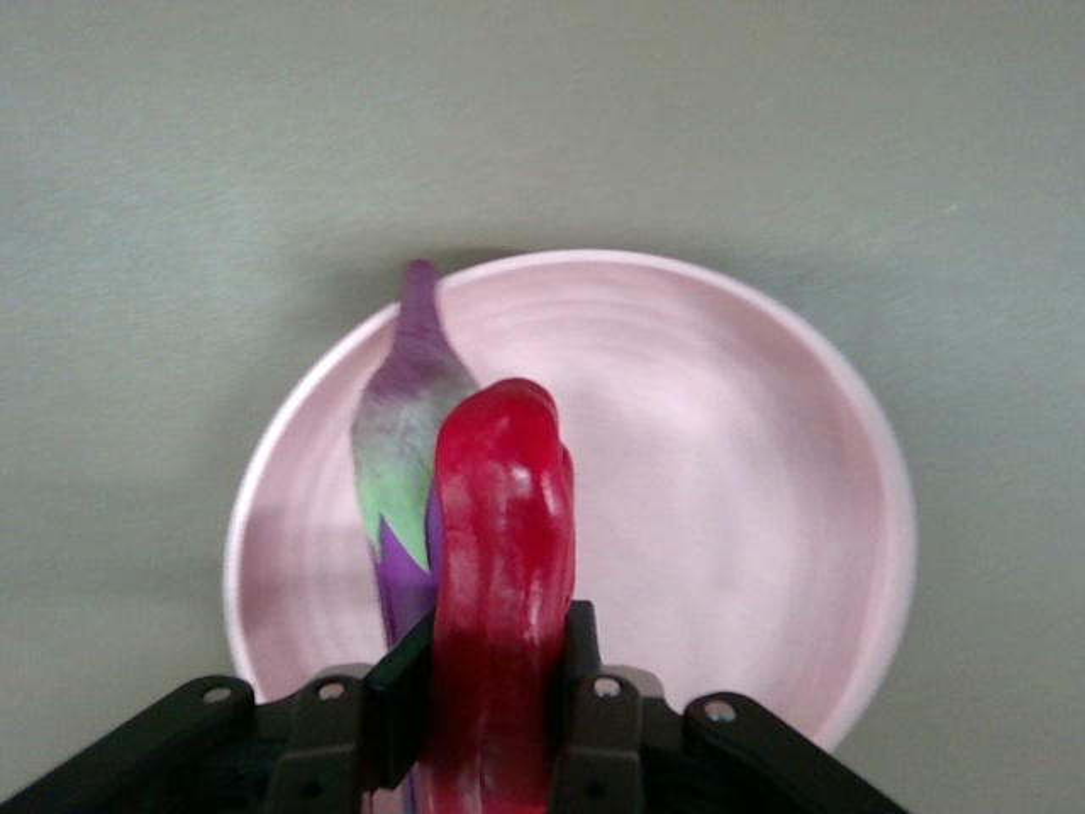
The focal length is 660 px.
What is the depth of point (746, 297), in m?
0.180
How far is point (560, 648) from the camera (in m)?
0.124
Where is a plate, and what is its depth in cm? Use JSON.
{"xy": [748, 524], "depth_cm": 21.4}
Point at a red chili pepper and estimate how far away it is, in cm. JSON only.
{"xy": [502, 475], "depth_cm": 11.8}
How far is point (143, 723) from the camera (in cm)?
10.3
